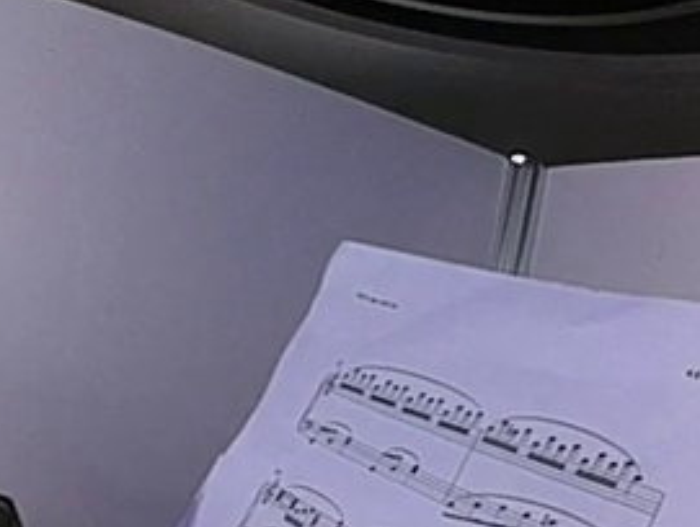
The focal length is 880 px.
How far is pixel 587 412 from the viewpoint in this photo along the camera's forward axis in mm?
240

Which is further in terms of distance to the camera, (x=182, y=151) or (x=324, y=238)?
(x=324, y=238)

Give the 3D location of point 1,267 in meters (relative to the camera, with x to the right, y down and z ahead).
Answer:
(-0.279, -0.001, 0.666)

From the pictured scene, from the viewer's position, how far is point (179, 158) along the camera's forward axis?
0.742 metres

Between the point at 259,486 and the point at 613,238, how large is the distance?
1.798ft

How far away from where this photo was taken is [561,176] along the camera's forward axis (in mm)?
874

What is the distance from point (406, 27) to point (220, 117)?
292.6cm

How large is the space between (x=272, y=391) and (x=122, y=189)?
0.414 m

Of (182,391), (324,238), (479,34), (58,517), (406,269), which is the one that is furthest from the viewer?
(479,34)

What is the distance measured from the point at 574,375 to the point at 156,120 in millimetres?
557

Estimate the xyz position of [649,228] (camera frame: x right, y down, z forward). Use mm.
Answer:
(264, -33, 745)

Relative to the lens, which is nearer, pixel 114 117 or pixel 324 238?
pixel 114 117

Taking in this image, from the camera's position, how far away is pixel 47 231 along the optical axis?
68.5cm

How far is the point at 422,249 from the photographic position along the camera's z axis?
2.842 feet

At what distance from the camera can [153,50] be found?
2.397 feet

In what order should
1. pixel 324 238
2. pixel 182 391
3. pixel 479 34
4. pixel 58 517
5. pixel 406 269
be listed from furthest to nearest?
1. pixel 479 34
2. pixel 324 238
3. pixel 182 391
4. pixel 58 517
5. pixel 406 269

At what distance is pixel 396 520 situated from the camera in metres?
0.266

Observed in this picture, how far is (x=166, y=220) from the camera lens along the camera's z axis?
73.6 cm

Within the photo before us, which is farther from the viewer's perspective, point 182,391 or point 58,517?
point 182,391

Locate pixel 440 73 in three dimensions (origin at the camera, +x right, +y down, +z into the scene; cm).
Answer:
(35.4, -77.4, 351.8)

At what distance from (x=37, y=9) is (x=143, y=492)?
40.8cm

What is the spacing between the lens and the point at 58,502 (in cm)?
68.1

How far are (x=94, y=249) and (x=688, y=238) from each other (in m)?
0.495
